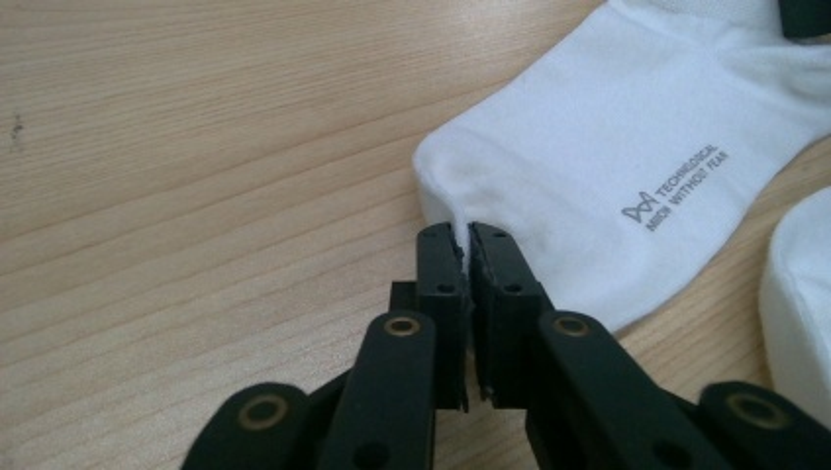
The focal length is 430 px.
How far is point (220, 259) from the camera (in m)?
0.12
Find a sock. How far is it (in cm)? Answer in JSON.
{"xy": [616, 159], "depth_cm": 12.2}
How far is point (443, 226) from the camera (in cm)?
10.0
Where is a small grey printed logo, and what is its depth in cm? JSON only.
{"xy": [645, 208], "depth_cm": 11.1}
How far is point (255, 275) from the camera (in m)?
0.12
